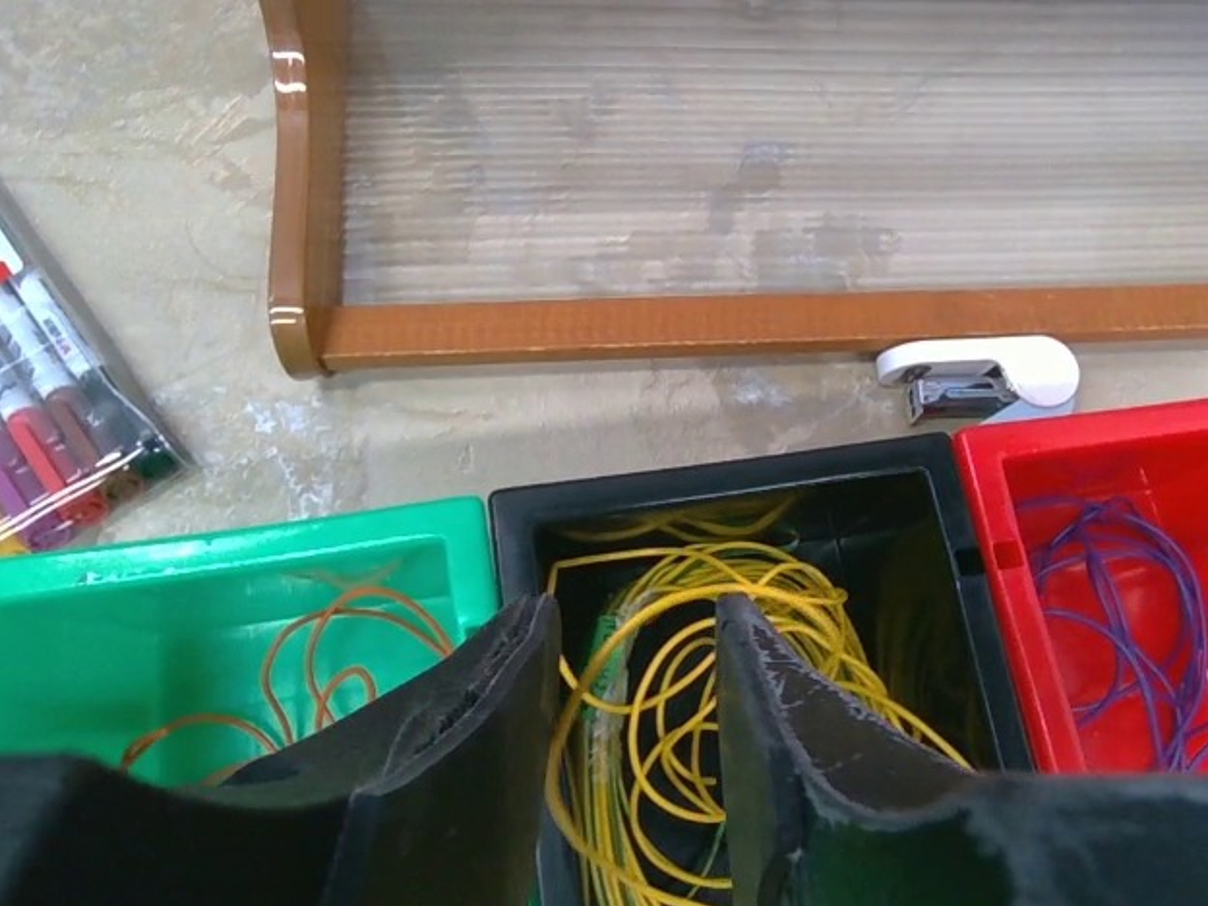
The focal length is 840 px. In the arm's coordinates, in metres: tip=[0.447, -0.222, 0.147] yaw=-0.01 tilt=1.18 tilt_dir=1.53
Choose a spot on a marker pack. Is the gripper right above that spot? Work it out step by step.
Marker pack: at (6, 436)
Spot straight below the gripper: (618, 670)
Error right in the picture ≈ -0.195 m
Error up in the picture ≈ 0.071 m
Picture right, in the arm's axes = (cos(yaw), sin(yaw)) = (cos(-0.01), sin(-0.01)) = (1.000, -0.010)
Picture up, in the arm's axes = (-sin(yaw), cos(yaw)) = (0.010, 1.000)
Move = error right * picture right + error up * picture up = -0.195 * (1.000, -0.010) + 0.071 * (0.010, 1.000) = (-0.194, 0.073) m
New position = tip + move = (0.447, -0.222) + (-0.194, 0.073) = (0.253, -0.149) m
Distance to move = sqrt((-0.194)^2 + 0.073^2) = 0.207 m
Lined up (within 0.02 m)? 0.207 >= 0.02, so no
